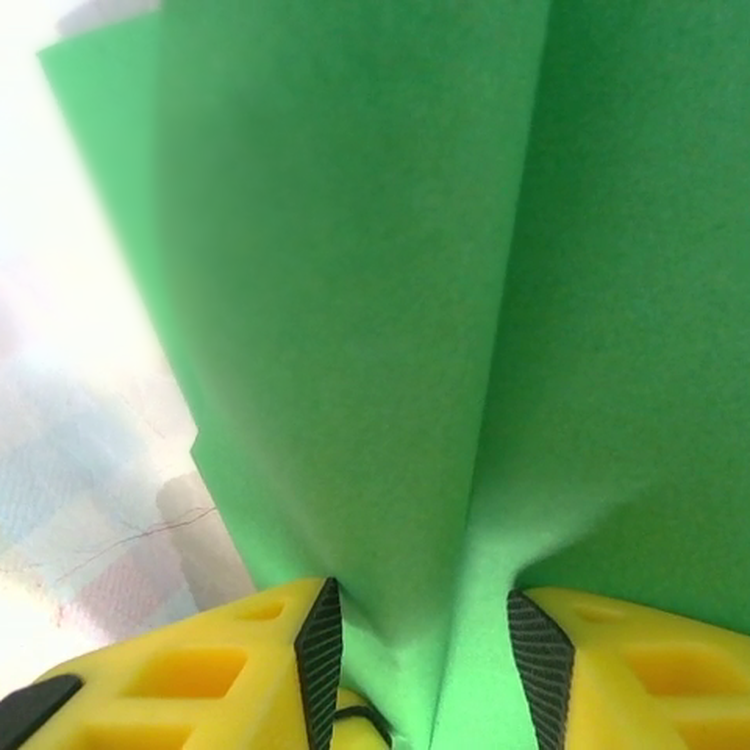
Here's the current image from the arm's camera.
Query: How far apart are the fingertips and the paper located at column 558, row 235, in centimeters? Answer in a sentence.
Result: That's about 6.0 cm.
